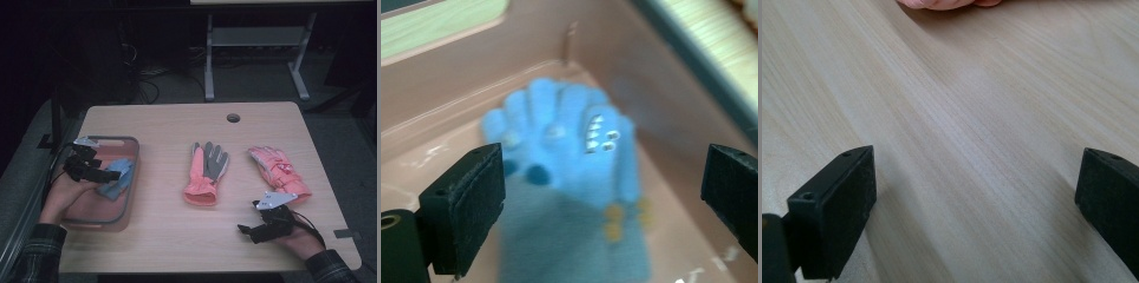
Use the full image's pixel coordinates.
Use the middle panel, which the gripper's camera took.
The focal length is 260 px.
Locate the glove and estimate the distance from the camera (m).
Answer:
(579, 177), 0.158 m

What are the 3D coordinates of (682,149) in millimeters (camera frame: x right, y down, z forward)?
(68, 5, 151)

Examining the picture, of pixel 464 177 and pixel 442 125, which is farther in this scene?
pixel 442 125

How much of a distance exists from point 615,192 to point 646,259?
46mm

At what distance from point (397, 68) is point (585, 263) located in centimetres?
15.0

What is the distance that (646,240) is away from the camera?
16.6 cm

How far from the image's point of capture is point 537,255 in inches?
5.80

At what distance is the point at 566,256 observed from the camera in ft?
0.483

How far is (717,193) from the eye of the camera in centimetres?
7.5

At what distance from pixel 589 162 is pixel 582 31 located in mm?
91

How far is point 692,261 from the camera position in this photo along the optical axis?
16.3 centimetres

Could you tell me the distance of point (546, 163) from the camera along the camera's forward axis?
15.9 centimetres

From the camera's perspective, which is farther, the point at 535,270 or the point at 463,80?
the point at 463,80

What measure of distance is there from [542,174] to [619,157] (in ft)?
0.162

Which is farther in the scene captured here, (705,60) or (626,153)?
(626,153)

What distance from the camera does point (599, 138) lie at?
0.153 meters

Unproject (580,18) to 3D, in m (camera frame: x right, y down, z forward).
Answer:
(0.008, -0.081, 0.167)

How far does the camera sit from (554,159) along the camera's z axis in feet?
0.521
